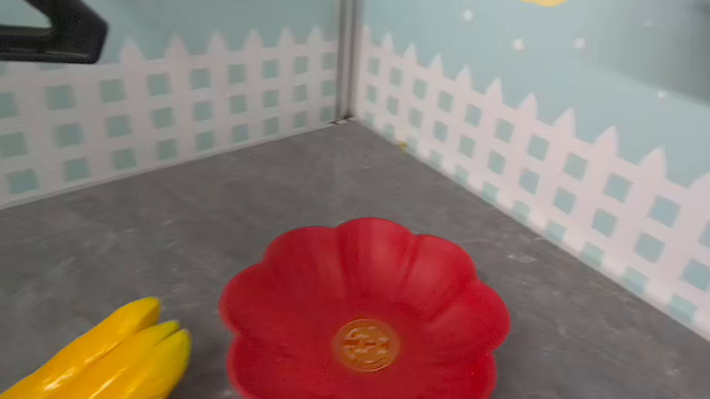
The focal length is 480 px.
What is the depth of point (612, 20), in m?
0.560
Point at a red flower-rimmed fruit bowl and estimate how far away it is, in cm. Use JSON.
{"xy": [414, 276], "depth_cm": 51.4}
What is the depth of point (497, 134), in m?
0.719
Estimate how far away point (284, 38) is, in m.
0.817
